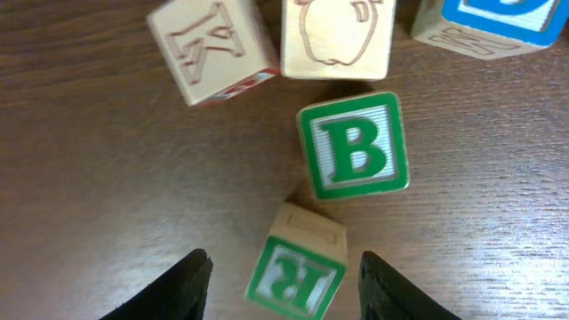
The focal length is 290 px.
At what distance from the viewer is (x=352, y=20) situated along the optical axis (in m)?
0.081

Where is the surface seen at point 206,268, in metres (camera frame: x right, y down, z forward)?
(-0.025, 0.036, 0.095)

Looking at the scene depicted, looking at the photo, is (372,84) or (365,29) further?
(372,84)

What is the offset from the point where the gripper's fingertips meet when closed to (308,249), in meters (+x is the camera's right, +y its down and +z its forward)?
(0.010, -0.003, 0.006)

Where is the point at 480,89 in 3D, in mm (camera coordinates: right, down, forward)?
(74, -26, 107)

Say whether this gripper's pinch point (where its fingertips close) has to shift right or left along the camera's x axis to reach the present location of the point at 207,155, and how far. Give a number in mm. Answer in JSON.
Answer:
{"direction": "left", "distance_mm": 33}

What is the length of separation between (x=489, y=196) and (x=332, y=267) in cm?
7.1

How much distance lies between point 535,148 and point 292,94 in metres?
0.095

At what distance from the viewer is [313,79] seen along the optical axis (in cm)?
11.6

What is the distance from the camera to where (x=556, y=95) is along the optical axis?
0.103m

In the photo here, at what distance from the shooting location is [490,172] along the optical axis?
11.3 centimetres

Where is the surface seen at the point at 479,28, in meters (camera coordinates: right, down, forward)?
(0.053, -0.035, 0.076)

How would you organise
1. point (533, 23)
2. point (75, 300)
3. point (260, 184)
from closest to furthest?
point (533, 23) < point (260, 184) < point (75, 300)

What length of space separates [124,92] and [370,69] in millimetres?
108

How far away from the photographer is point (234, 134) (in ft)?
0.414

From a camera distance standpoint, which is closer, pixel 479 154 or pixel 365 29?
pixel 365 29

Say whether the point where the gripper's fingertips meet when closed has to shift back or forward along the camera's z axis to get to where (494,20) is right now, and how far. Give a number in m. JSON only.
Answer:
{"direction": "back", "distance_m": 0.020}

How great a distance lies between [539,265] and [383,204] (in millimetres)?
67

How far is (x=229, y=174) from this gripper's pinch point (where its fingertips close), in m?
0.051

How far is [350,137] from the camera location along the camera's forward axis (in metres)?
0.089

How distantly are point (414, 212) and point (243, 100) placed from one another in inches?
3.40

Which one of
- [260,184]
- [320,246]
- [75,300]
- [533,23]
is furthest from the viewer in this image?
[75,300]

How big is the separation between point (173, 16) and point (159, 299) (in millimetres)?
81

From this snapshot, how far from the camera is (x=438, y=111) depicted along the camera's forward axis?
0.111m

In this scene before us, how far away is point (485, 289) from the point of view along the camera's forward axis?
0.123 meters

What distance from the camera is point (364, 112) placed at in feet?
0.284

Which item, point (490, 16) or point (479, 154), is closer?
point (490, 16)
